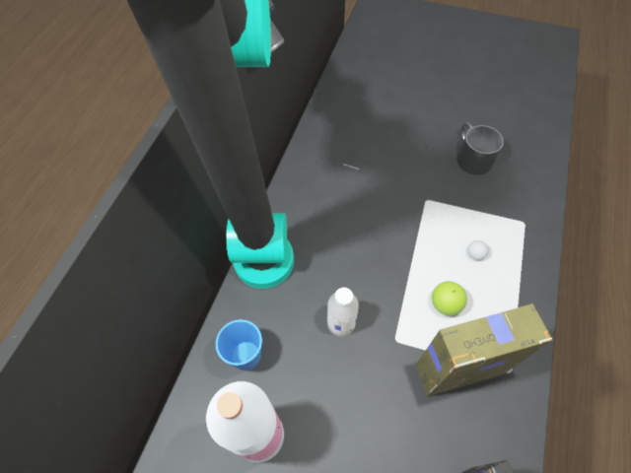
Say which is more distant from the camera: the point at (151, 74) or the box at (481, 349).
the point at (151, 74)

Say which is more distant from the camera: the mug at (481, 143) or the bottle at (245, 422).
the mug

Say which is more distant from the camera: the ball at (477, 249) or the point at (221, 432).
the ball at (477, 249)

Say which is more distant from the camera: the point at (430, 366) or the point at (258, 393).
the point at (430, 366)

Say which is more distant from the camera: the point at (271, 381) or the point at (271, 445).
the point at (271, 381)

